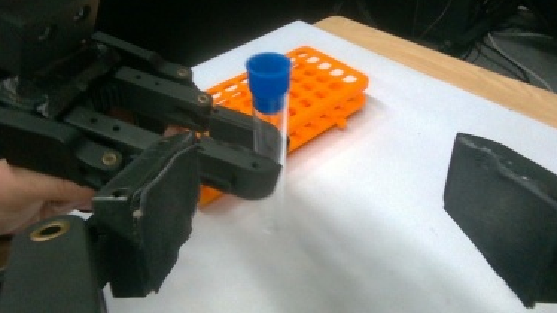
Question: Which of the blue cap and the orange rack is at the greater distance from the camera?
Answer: The orange rack

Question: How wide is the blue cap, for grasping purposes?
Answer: 0.014 meters

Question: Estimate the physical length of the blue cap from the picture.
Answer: 0.022 meters

